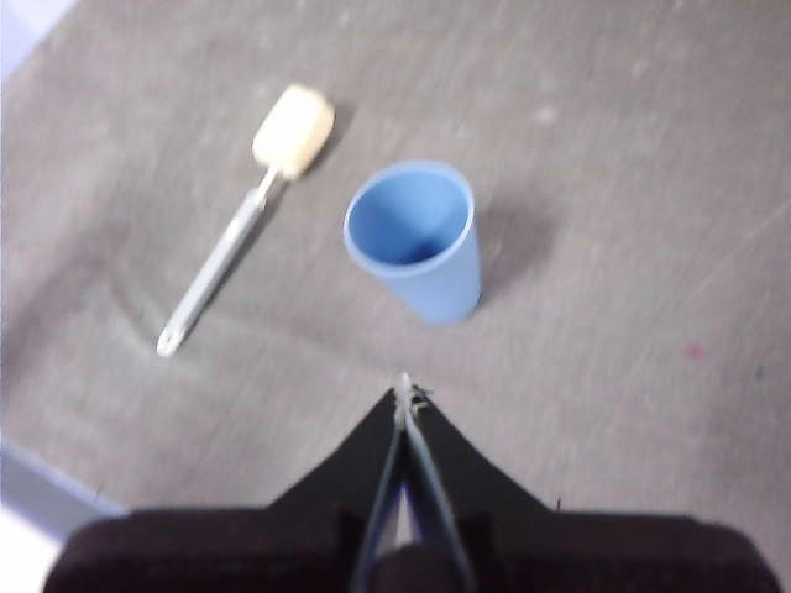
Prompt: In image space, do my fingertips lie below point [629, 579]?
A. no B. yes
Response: A. no

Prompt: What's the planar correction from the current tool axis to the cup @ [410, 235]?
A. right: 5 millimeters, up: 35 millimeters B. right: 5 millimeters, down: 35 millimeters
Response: B. right: 5 millimeters, down: 35 millimeters

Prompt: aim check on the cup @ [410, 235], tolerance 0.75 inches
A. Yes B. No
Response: B. No

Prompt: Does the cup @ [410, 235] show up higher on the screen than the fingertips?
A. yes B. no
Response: A. yes

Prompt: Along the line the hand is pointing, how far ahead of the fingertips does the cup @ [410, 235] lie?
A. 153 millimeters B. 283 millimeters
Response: B. 283 millimeters

